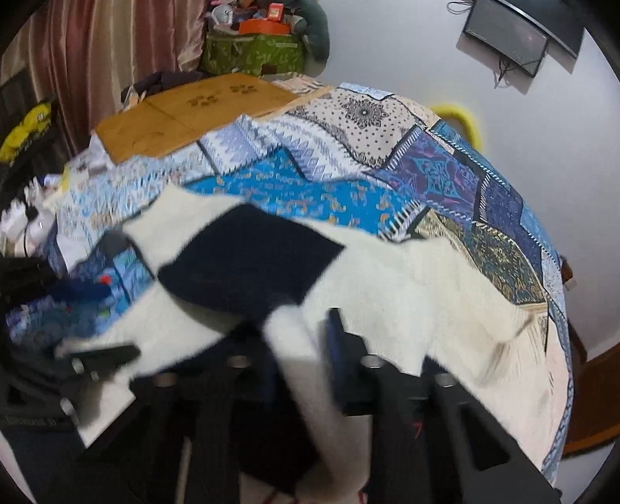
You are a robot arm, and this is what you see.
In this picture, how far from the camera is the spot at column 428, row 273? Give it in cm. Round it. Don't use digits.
Seventeen centimetres.

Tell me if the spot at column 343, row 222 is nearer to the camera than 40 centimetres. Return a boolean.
True

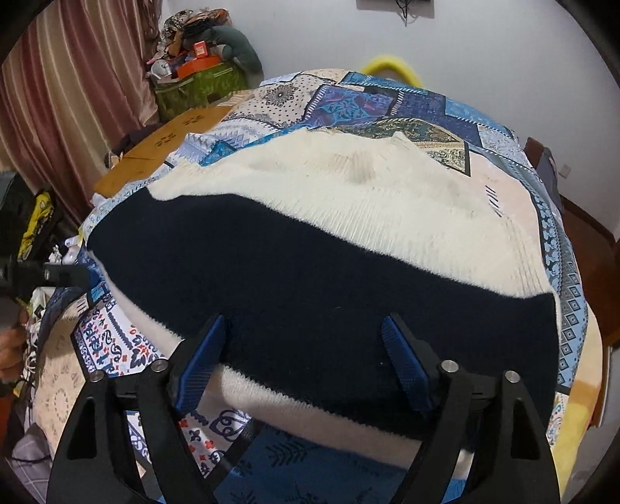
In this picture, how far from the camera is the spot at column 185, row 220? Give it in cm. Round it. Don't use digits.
Sixteen centimetres.

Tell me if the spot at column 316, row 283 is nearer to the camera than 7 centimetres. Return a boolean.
False

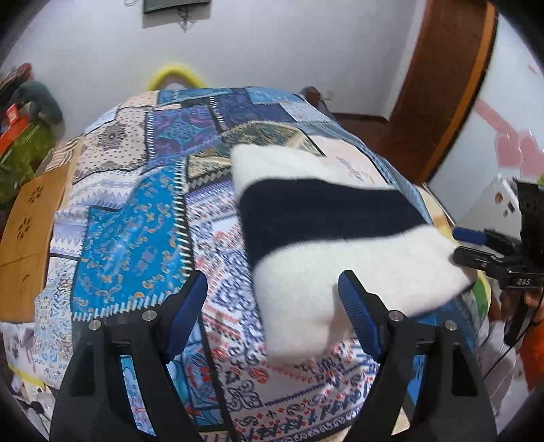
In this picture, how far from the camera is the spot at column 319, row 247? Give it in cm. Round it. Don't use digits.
Fifteen centimetres.

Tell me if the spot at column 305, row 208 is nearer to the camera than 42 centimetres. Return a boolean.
True

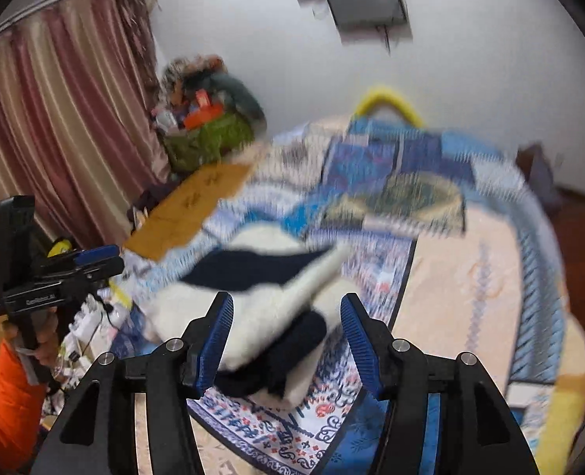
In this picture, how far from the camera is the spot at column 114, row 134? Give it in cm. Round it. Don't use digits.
One hundred twenty-five centimetres.

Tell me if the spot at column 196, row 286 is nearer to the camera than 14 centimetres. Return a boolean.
False

